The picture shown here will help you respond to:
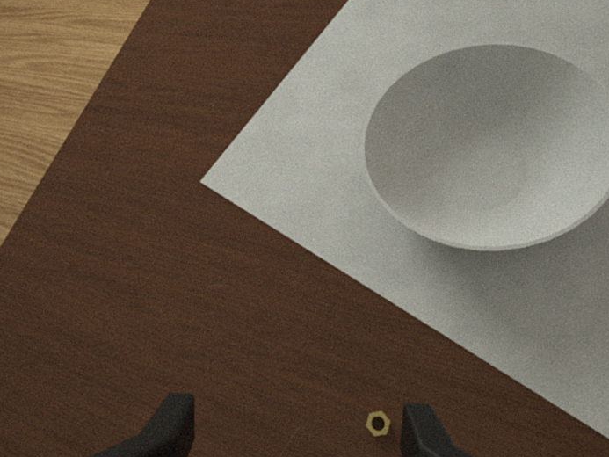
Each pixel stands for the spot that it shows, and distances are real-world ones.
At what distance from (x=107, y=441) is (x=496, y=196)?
39.9 cm

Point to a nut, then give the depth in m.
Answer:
[371, 426], 0.339 m

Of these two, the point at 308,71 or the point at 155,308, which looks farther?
the point at 308,71

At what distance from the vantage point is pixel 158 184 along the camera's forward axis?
50.2 cm

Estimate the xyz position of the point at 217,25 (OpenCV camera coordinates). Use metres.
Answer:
(-0.112, -0.260, 0.585)

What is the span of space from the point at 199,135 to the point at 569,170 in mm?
368

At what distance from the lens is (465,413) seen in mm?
335

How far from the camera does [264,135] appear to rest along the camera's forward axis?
1.607 feet

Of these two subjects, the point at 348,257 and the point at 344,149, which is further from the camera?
the point at 344,149

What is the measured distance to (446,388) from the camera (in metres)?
0.345

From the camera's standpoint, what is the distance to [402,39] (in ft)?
1.626

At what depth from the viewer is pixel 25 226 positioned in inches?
20.80

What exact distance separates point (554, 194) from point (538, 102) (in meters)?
0.087

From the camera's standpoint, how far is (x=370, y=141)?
395 mm

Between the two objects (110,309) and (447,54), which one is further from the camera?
(110,309)

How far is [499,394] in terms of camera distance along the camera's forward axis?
334 millimetres

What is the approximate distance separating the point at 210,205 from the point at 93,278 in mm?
144

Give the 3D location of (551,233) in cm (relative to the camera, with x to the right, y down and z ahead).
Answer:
(17.5, 0.3, 32.4)
